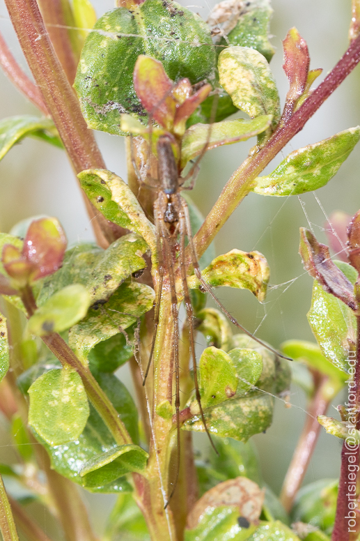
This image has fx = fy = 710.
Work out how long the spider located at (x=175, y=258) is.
3.2 cm

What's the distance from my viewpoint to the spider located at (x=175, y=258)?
6.0 cm

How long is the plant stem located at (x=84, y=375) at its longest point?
1.6 cm

